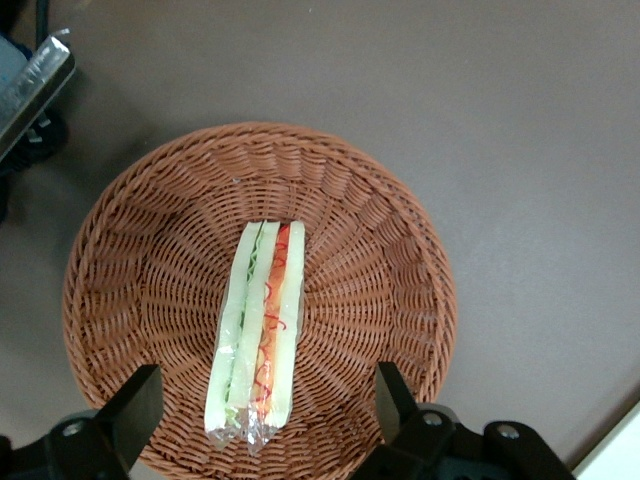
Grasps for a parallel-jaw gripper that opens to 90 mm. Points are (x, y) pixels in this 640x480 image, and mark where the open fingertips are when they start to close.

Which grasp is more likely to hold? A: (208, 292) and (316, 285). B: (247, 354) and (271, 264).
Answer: A

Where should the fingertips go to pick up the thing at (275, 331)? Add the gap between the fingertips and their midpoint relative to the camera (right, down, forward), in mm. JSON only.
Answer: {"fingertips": [[203, 351], [307, 355]], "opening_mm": 66, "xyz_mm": [-43, 69, 246]}

